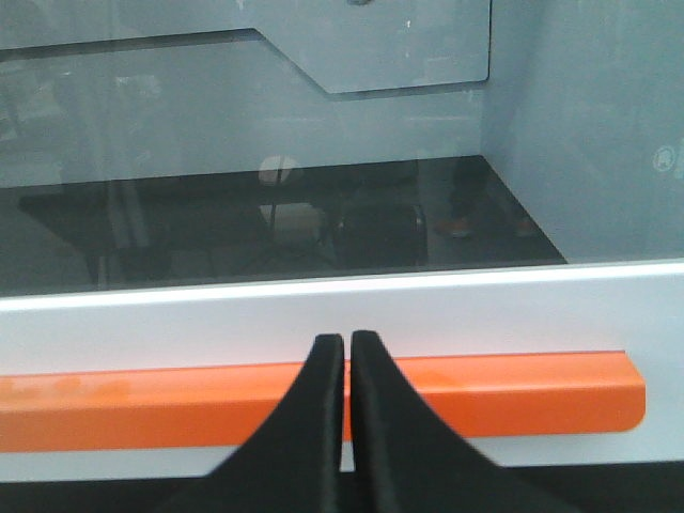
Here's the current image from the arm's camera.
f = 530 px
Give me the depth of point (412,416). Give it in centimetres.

About 7.9 centimetres

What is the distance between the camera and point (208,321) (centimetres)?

About 22.5 centimetres

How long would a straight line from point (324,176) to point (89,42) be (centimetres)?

About 44.9 centimetres

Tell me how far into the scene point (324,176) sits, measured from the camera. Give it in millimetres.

About 885 millimetres

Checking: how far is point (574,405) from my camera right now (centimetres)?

About 20.6 centimetres

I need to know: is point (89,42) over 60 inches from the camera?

No

